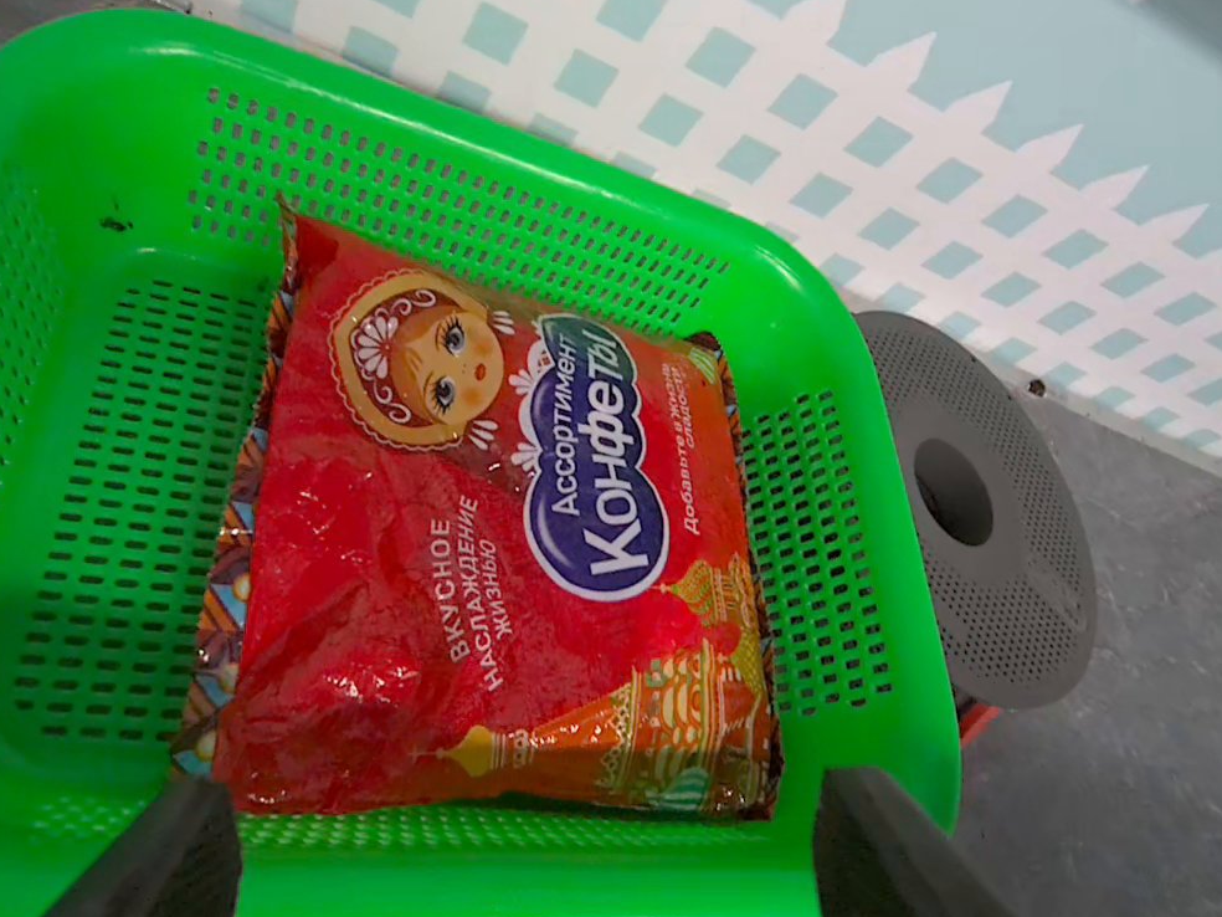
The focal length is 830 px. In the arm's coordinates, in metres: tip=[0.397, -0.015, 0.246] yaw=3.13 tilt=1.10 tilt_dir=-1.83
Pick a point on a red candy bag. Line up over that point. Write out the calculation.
Red candy bag: pixel (481, 605)
Going straight down, the gripper lands at: (266, 885)
Error right in the picture ≈ 0.073 m
Error up in the picture ≈ 0.085 m
Picture right, in the arm's axes = (cos(yaw), sin(yaw)) = (cos(3.13), sin(3.13)) = (-1.000, 0.012)
Picture up, in the arm's axes = (-sin(yaw), cos(yaw)) = (-0.012, -1.000)
Move = error right * picture right + error up * picture up = 0.073 * (-1.000, 0.012) + 0.085 * (-0.012, -1.000) = (-0.074, -0.084) m
Goal = tip + move = (0.397, -0.015) + (-0.074, -0.084) = (0.323, -0.099) m
Distance to move = sqrt((-0.074)^2 + (-0.084)^2) = 0.112 m
Lined up before moving (within 0.02 m)? 0.112 >= 0.02, so no
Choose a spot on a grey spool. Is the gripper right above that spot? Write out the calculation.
Grey spool: pixel (1002, 533)
Going straight down, the gripper lands at: (266, 885)
Error right in the picture ≈ 0.356 m
Error up in the picture ≈ 0.151 m
Picture right, in the arm's axes = (cos(yaw), sin(yaw)) = (cos(3.13), sin(3.13)) = (-1.000, 0.012)
Picture up, in the arm's axes = (-sin(yaw), cos(yaw)) = (-0.012, -1.000)
Move = error right * picture right + error up * picture up = 0.356 * (-1.000, 0.012) + 0.151 * (-0.012, -1.000) = (-0.358, -0.147) m
Goal = tip + move = (0.397, -0.015) + (-0.358, -0.147) = (0.039, -0.162) m
Distance to move = sqrt((-0.358)^2 + (-0.147)^2) = 0.387 m
Lined up (within 0.02 m)? 0.387 >= 0.02, so no
